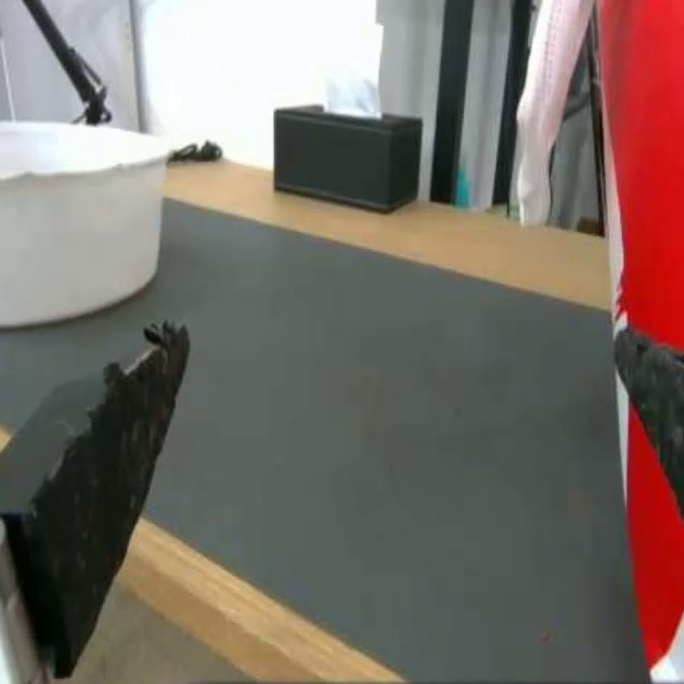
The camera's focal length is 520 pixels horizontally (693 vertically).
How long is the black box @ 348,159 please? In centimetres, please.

22.1

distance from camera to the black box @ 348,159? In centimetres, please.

75.9

